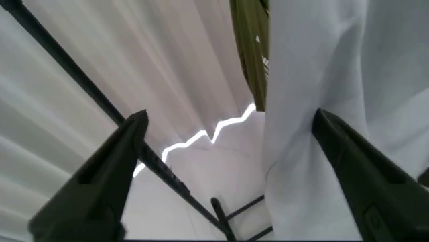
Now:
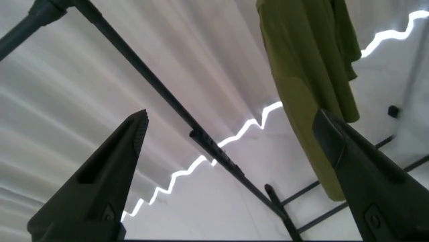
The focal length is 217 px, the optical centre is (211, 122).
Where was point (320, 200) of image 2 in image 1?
[262, 215]
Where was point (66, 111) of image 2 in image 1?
out of view
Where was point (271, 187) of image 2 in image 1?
[217, 201]
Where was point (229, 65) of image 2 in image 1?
[185, 74]
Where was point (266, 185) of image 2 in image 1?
[212, 199]
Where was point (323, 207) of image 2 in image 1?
[264, 222]
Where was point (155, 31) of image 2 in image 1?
[105, 27]
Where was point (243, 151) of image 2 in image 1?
[192, 162]
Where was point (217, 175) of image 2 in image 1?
[163, 186]
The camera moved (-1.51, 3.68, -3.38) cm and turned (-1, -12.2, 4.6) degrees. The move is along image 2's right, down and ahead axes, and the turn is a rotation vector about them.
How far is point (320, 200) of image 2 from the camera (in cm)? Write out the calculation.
Match in image 1: (262, 215)
Lens distortion: small
With the camera's turn undone = (262, 215) rotated by (1, 12.2, -4.6) degrees = (322, 211)
Shift in y = 211 - 200 = 11 px
Pixels from centre = 211 - 122 = 89 px
Depth = (focal length * move down - pixels from centre * move ahead) / shift = (217 * 3.68 - 89 * (-3.38)) / 11 = (798.56 - (-300.82)) / 11 = 1099.38 / 11 = 99.9 cm
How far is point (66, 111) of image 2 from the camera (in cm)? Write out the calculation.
Match in image 1: out of view, so can't triangulate
Depth ≈ 103.6 cm
